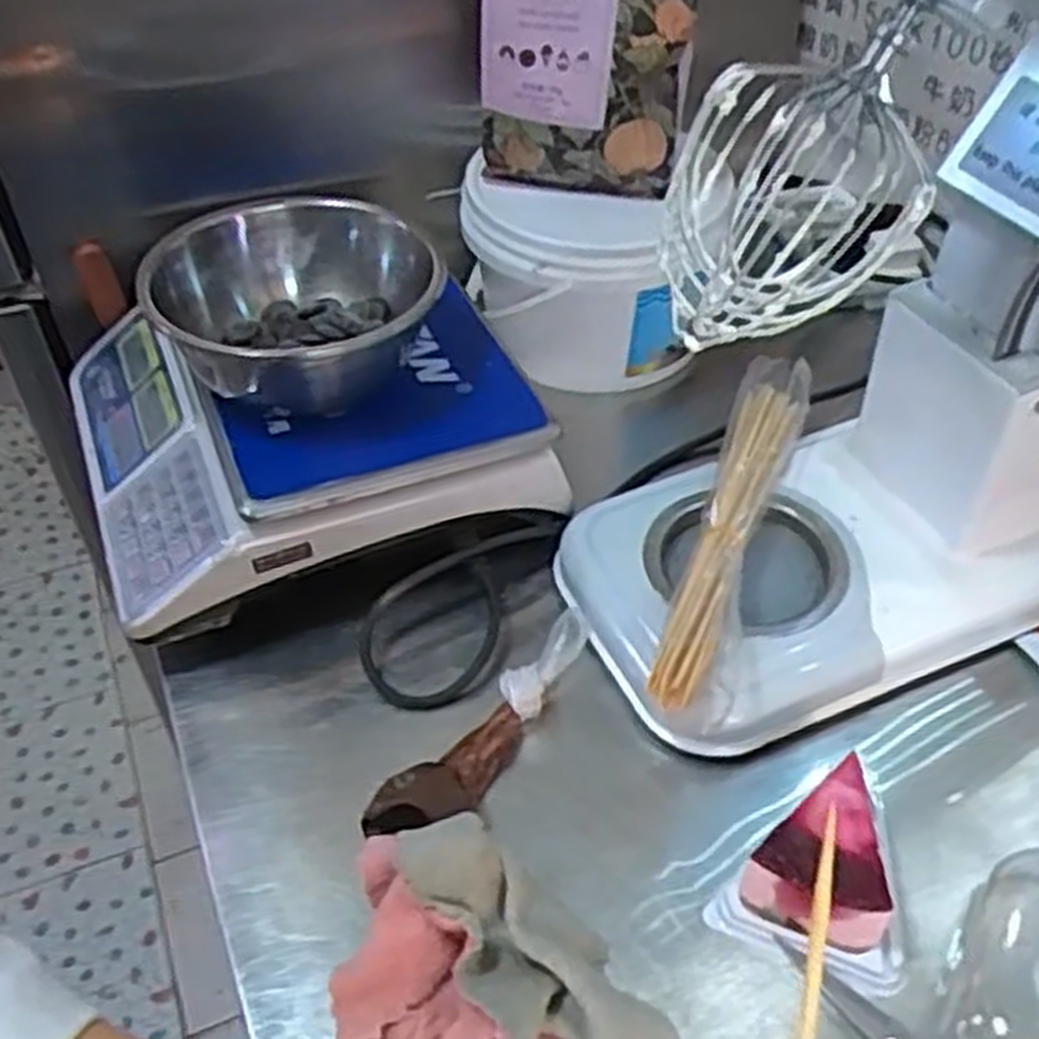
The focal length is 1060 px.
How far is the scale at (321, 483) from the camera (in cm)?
82.5
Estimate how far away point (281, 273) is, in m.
0.728
